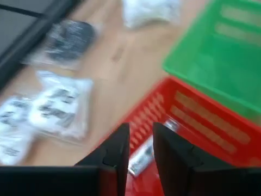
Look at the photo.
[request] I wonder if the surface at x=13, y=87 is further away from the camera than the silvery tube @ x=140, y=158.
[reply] yes
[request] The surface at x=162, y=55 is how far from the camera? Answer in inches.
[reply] 10.7
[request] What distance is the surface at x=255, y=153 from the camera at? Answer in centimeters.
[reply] 15.7
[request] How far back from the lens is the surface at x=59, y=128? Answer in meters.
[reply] 0.201
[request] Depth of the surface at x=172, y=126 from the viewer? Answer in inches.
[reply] 8.2
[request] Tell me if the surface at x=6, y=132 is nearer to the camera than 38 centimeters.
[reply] yes
